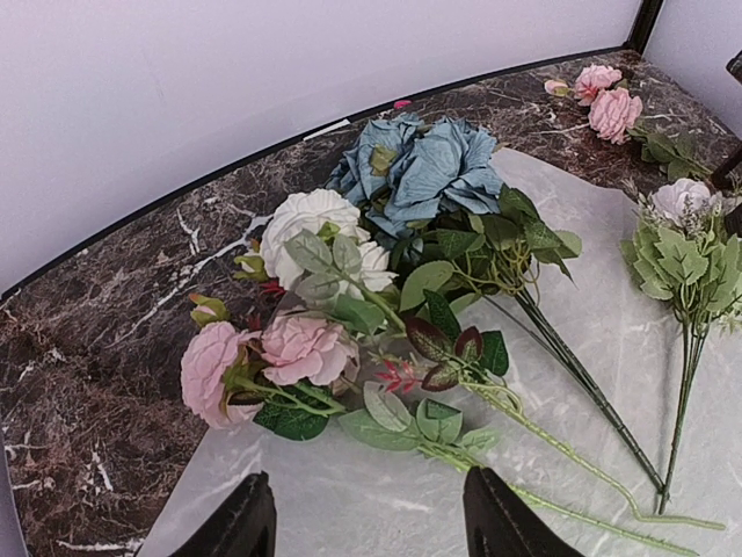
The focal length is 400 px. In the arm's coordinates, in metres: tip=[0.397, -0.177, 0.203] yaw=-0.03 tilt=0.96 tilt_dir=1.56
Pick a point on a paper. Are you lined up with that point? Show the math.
Paper: pixel (354, 499)
Going straight down, the gripper lands at: (378, 493)
Offset right in the image ≈ -0.017 m
Offset up in the image ≈ -0.005 m
Image right, in the arm's axes = (cos(yaw), sin(yaw)) = (cos(-0.03), sin(-0.03)) = (1.000, -0.030)
Image up, in the arm's axes = (-sin(yaw), cos(yaw)) = (0.030, 1.000)
Move = offset right × image right + offset up × image up = -0.017 × (1.000, -0.030) + (-0.005) × (0.030, 1.000) = (-0.017, -0.004) m
New position = tip + move = (0.397, -0.177) + (-0.017, -0.004) = (0.380, -0.181) m
Distance to move = √((-0.017)² + (-0.004)²) = 0.017 m
Lined up (within 0.02 m)? 0.017 < 0.02, so yes
